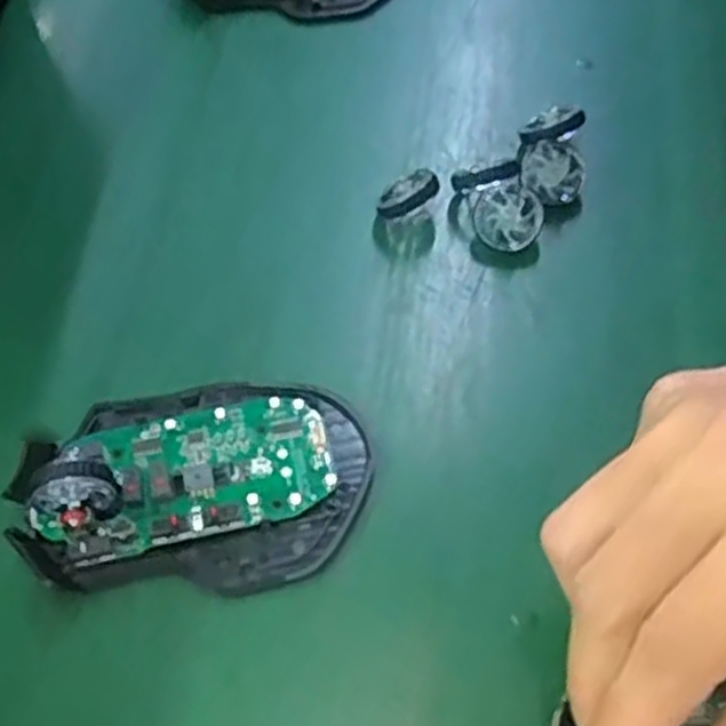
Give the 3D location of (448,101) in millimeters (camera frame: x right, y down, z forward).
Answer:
(39, -120, 413)

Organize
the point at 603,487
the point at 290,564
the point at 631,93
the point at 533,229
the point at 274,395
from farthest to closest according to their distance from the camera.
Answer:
the point at 631,93
the point at 533,229
the point at 274,395
the point at 290,564
the point at 603,487

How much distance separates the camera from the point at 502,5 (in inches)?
17.54

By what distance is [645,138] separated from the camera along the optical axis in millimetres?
399

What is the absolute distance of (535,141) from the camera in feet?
1.21

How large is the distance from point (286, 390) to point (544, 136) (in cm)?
15.3

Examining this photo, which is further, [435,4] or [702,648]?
[435,4]

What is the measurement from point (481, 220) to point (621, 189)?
6.8 centimetres

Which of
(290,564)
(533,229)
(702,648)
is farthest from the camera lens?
(533,229)

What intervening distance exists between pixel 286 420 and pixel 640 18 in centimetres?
28.0

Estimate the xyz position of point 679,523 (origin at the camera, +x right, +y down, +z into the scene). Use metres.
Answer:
(0.069, 0.035, 0.199)

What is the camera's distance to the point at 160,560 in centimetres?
28.3

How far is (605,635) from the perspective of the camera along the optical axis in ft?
0.67

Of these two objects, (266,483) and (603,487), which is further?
(266,483)

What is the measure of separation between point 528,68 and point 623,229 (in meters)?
0.10

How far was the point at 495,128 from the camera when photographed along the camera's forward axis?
1.289ft

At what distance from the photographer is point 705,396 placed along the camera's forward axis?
217 mm

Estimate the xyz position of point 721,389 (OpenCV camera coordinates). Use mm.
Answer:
(86, 6, 219)

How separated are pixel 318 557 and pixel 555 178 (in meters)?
0.18

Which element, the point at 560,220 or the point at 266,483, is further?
the point at 560,220

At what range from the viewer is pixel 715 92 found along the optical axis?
0.42 meters

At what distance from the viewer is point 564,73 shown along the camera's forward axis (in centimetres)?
41.3

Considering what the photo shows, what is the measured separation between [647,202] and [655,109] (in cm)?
5.9
